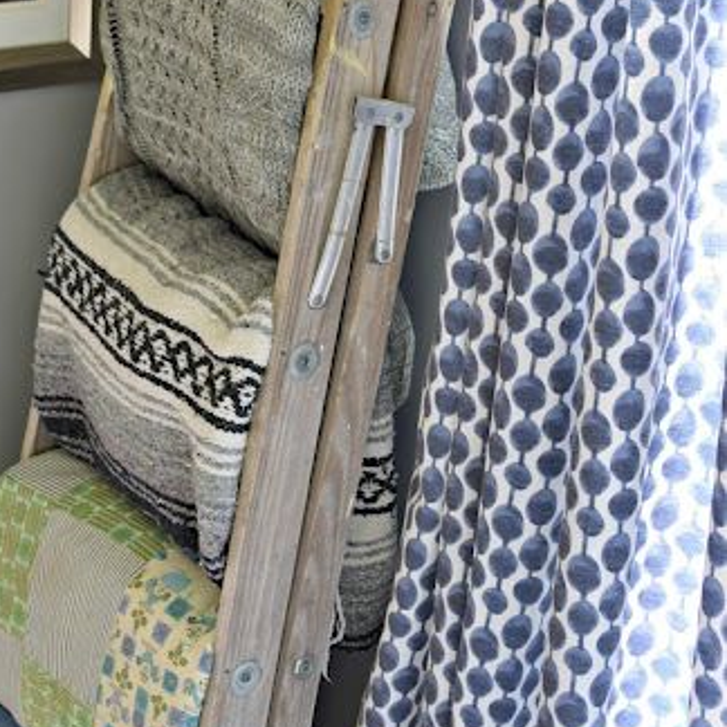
camera-nearest of point (135, 456) and point (606, 494)	point (606, 494)
lens-to-folded blanket @ (187, 373) distance	253 centimetres
point (319, 102) range from camera	241 centimetres
point (75, 321) z-depth	272 centimetres
